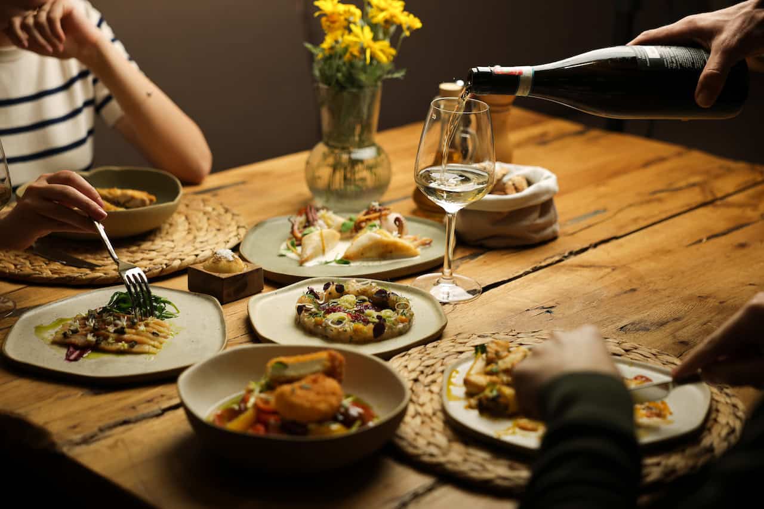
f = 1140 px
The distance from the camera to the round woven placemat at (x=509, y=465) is 100.4 centimeters.
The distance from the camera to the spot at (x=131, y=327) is 120.0 centimeters.
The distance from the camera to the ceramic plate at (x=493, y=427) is 104.2 centimeters.
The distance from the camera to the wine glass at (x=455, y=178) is 131.9 centimeters.
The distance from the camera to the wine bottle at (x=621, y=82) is 135.9 centimeters.
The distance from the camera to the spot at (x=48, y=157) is 183.1 centimeters.
